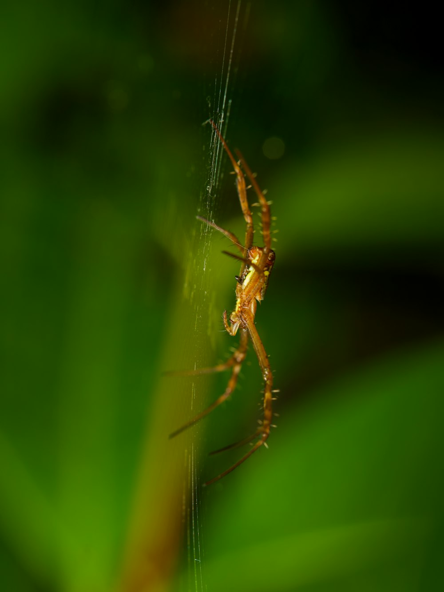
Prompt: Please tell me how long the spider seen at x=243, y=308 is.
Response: It's 2.4 cm long.

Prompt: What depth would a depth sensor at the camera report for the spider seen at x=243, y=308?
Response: Roughly 5.0 cm.

